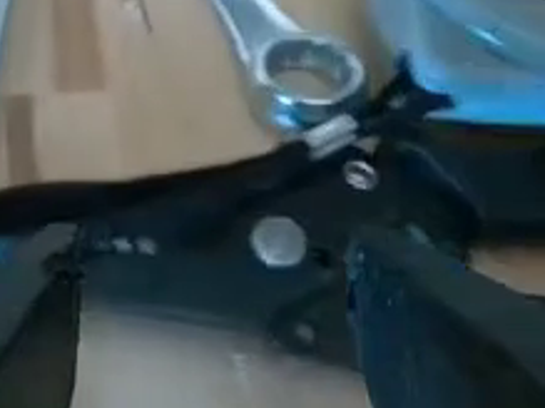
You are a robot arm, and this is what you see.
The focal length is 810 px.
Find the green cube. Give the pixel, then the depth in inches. I can't tell, because I don't see any green cube.
So is the surface at (x=155, y=347) further from the camera than 2.3 inches, would you say? Yes.
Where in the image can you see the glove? This photo doesn't show any glove.
What's the camera's distance to the pliers near (x=396, y=205)? Its depth is about 5.5 inches.
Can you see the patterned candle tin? No.
